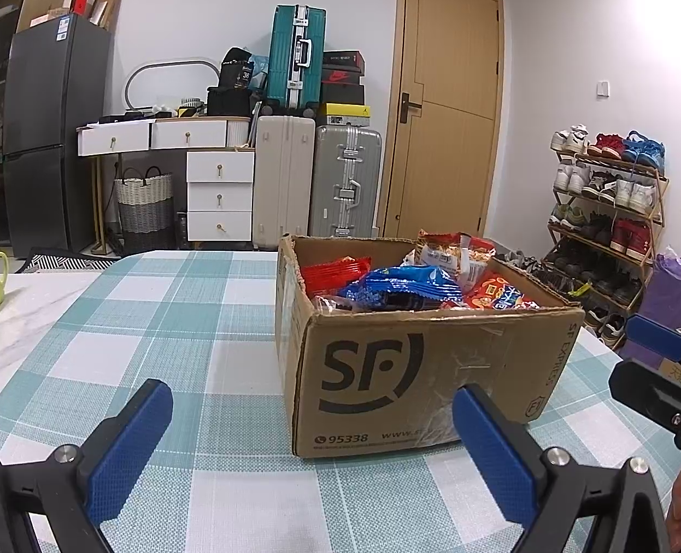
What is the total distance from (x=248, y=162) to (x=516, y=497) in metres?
2.209

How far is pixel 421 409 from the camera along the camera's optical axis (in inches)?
9.24

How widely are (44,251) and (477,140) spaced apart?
13.393 ft

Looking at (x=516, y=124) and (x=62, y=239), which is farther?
(x=516, y=124)

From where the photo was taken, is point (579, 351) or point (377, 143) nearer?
point (579, 351)

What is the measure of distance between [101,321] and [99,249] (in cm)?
234.8

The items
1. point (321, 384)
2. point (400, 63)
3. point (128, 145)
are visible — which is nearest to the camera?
point (321, 384)

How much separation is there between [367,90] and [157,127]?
1.778 meters

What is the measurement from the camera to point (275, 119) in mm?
1953

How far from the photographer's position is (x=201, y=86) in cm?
211.6

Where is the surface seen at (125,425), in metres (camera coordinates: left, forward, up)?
(0.056, 0.069, -0.039)

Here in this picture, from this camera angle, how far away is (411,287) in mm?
256

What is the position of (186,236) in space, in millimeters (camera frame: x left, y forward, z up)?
(1101, 2228, 297)

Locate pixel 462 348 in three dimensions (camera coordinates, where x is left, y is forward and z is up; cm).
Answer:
(-8.7, 22.2, -5.0)

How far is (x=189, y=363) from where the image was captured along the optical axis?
33.7 cm

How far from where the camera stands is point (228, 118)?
192.8 cm

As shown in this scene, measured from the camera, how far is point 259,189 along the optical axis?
2.109 m

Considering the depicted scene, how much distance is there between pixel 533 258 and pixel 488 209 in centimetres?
102.1

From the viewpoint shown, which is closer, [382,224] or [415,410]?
[415,410]

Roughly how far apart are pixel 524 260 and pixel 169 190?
2.781 m

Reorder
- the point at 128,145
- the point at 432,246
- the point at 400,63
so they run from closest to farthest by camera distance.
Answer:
the point at 432,246
the point at 128,145
the point at 400,63

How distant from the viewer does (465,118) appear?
2.943m

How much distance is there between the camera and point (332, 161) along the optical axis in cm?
210.8
